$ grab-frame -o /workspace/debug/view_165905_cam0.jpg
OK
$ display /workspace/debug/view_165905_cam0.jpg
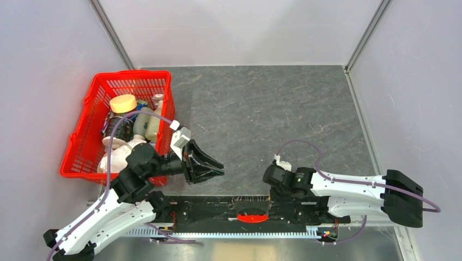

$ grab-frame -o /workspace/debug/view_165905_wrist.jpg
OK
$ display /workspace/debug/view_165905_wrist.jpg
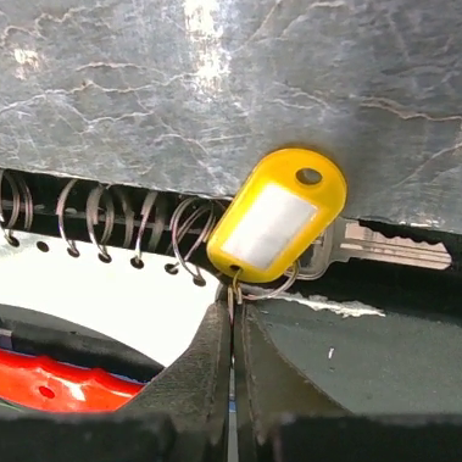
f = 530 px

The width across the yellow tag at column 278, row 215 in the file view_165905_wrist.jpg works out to 2.1 cm.
